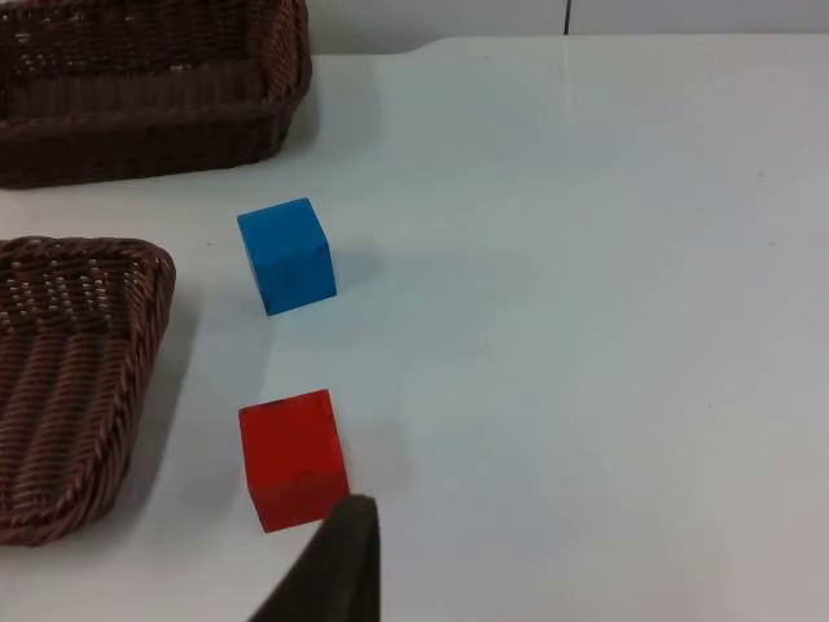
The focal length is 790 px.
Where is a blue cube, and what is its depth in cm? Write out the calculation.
Pixel: (289, 255)
Edge pixels: (274, 206), (304, 304)
Span in pixels = sqrt((304 - 274)**2 + (304 - 206)**2) = 102 px
True span ~ 6.6 cm
Distance = focal length * true span / span in pixels = 790 * 6.6 / 102 = 51.1 cm
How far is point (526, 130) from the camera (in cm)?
63.5
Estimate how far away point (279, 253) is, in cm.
48.2
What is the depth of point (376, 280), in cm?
53.5
